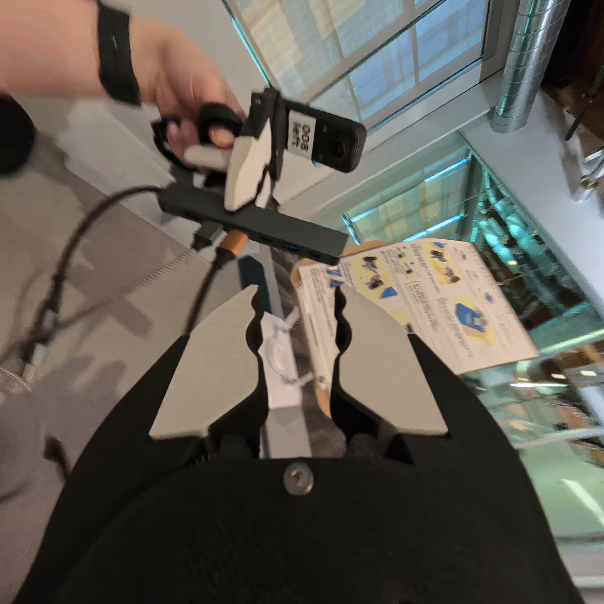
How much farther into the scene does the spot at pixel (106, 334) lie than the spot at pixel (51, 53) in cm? About 9.3 cm
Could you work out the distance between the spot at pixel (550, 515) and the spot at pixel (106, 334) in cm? About 481.8 cm
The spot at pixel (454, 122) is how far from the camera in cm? About 286.9 cm
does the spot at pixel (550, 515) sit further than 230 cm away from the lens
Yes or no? Yes
